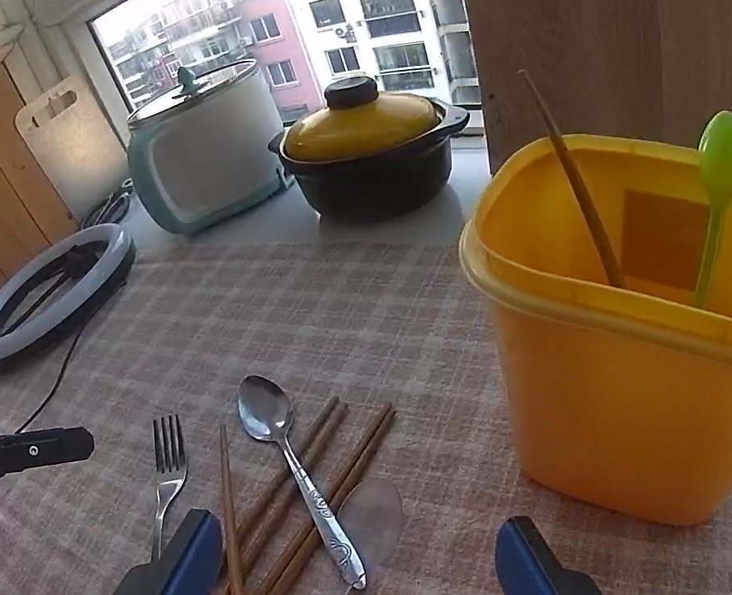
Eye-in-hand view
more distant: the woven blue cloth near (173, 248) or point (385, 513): Woven blue cloth not visible
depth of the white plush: White plush not visible
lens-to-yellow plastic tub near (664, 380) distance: 5.2 in
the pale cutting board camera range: 26.9 in
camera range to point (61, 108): 25.8 in
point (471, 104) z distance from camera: 23.1 in
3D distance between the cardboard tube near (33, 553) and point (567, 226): Cardboard tube not found
